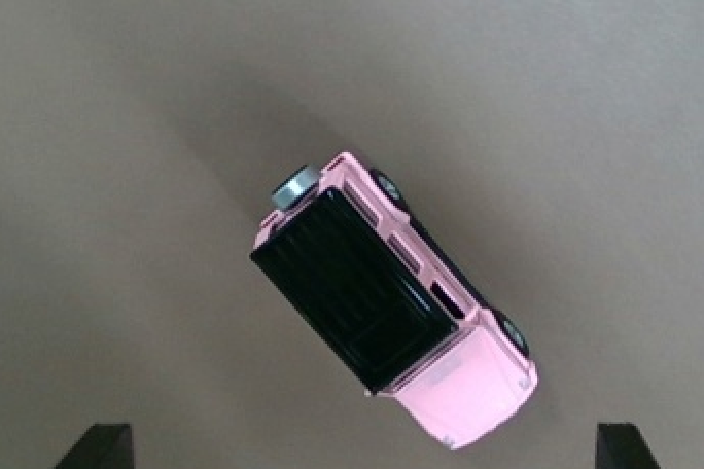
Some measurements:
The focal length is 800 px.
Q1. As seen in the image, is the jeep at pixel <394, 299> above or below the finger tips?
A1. above

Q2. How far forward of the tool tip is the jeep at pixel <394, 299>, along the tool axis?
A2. 12.2 centimetres

